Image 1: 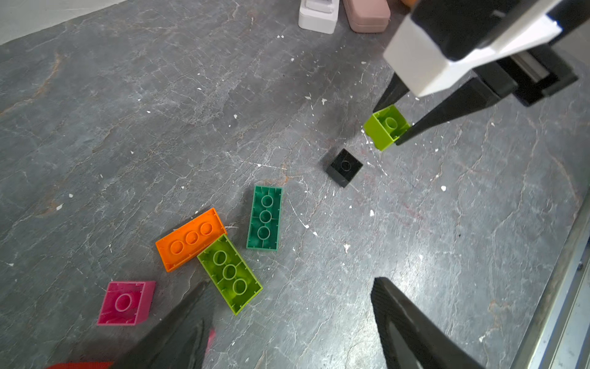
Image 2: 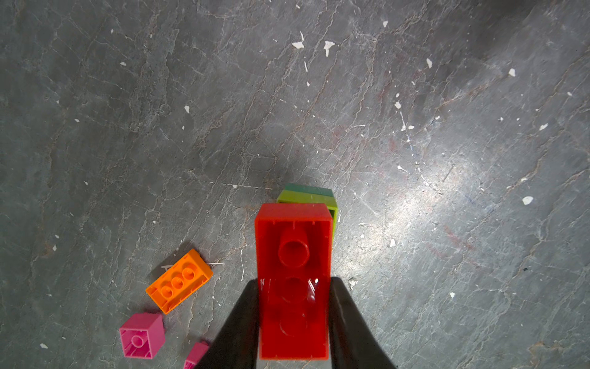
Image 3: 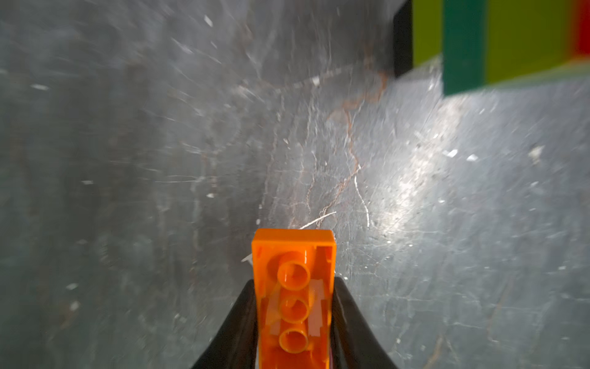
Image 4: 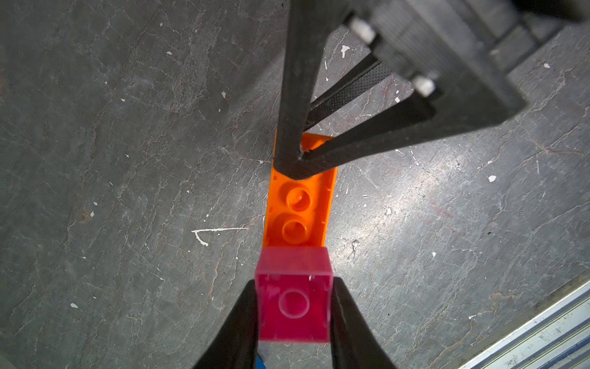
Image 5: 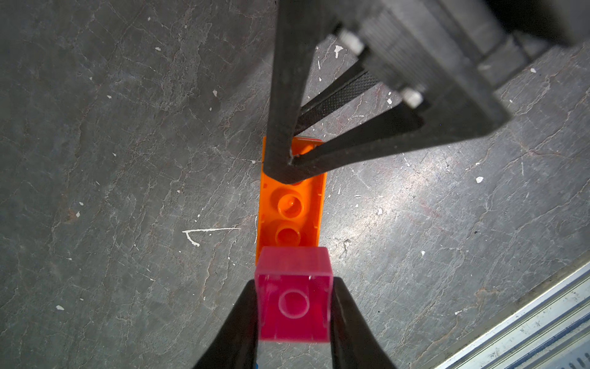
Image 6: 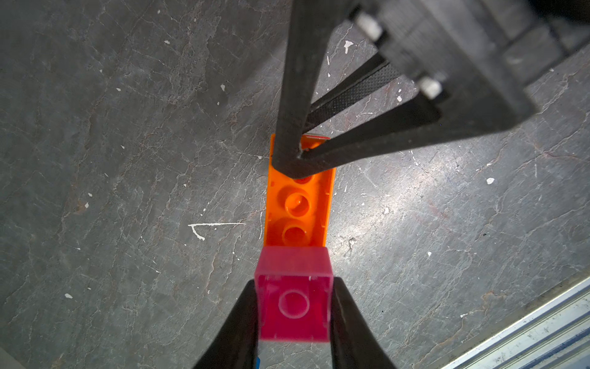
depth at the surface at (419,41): 46 millimetres
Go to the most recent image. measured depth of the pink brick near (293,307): 78 millimetres
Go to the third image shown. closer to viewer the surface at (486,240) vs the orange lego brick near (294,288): the orange lego brick near (294,288)
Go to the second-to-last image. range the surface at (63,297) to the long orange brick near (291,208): 359 millimetres
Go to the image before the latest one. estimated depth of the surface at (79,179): 237 millimetres
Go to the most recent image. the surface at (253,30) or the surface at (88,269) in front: the surface at (253,30)
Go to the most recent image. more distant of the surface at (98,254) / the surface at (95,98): the surface at (98,254)
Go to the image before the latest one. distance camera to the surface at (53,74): 217 millimetres
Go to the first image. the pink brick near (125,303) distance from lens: 187 millimetres
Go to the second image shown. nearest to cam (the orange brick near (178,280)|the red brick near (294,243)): the red brick
